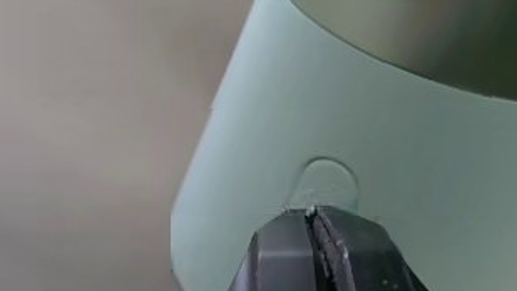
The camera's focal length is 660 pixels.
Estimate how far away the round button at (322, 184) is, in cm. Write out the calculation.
True size ≈ 1.0 cm
Opposite edges: (296, 183), (356, 186)
Apparent size = √((356 - 296)² + (186 - 183)²) = 60 px
Depth = focal length · true size / apparent size = 660 · 1.0 / 60 = 11.0 cm
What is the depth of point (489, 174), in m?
0.106
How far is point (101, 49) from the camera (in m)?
0.195
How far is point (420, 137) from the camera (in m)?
0.102
